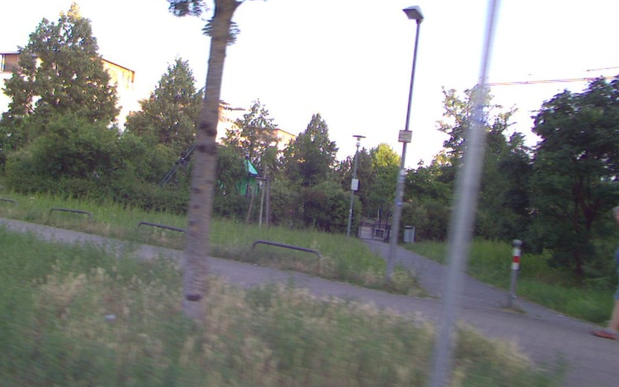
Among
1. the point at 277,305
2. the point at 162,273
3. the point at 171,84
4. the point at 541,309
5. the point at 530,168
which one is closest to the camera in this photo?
the point at 277,305

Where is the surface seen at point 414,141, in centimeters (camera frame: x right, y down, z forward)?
(169, -81, 961)

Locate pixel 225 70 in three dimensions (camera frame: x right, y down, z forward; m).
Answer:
(-0.73, -1.02, 4.91)

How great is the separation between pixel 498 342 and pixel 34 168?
2135cm

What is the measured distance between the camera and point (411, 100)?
9712 millimetres

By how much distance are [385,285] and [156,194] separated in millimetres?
14744

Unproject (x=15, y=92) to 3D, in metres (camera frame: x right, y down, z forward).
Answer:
(-16.73, -5.58, 31.11)

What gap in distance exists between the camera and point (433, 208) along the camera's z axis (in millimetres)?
31093

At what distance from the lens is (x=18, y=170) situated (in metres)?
24.1

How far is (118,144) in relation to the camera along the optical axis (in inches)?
909

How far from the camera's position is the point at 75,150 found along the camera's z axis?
2153cm

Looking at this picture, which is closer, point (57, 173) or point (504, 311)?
point (504, 311)

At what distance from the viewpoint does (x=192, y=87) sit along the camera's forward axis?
45.7m

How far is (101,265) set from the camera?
7.46m

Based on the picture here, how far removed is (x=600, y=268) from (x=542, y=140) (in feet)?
10.5

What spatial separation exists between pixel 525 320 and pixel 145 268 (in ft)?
18.2

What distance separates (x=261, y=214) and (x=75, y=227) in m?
10.9

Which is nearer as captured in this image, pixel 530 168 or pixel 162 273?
pixel 162 273

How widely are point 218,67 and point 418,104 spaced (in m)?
5.48

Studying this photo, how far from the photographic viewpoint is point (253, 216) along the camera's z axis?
23.4 metres

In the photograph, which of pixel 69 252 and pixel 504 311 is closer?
pixel 69 252

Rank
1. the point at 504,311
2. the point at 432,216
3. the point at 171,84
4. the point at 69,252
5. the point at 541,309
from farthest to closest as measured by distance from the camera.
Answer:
the point at 171,84 > the point at 432,216 > the point at 541,309 > the point at 504,311 > the point at 69,252

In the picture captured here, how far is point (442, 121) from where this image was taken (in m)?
79.4
